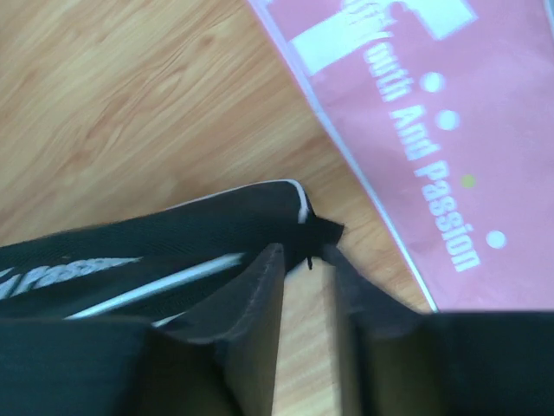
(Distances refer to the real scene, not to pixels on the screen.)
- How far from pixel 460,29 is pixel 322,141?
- Close to 10.9 cm.
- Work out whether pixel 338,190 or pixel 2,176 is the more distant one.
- Pixel 2,176, I'd say.
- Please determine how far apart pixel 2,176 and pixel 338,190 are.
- Looks like 31.3 cm.
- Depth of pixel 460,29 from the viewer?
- Estimated at 21.2 cm.
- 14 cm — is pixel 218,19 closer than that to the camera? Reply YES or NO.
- NO
